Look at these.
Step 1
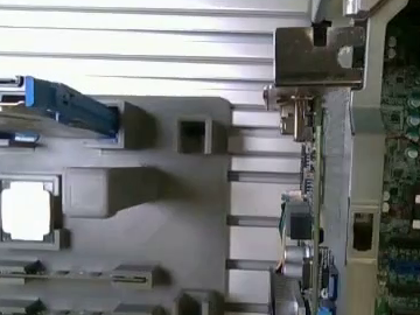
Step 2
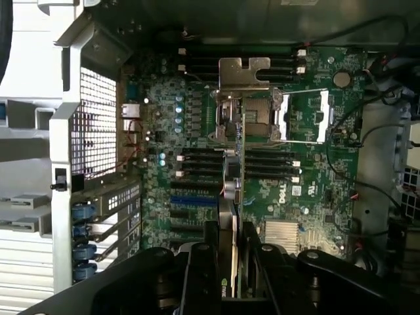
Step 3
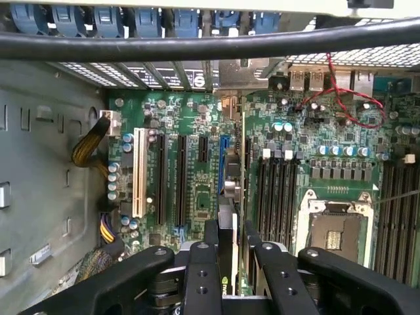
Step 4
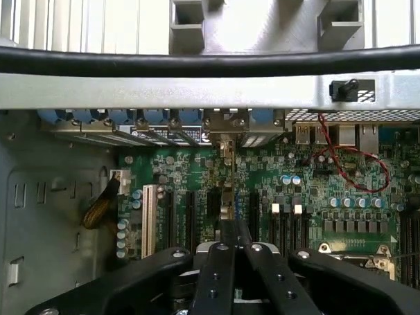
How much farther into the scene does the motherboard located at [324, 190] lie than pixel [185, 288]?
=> It's 6.2 inches farther away.
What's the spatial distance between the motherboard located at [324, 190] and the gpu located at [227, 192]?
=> Around 3.7 inches.
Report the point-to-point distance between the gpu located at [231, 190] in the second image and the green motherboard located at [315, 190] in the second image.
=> ~8.7 inches
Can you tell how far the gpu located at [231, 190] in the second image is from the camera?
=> 6.1 inches.
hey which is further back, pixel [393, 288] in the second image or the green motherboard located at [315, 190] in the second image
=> That's the green motherboard located at [315, 190] in the second image.
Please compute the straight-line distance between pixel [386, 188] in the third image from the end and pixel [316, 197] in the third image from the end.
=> 3.7 inches or so.
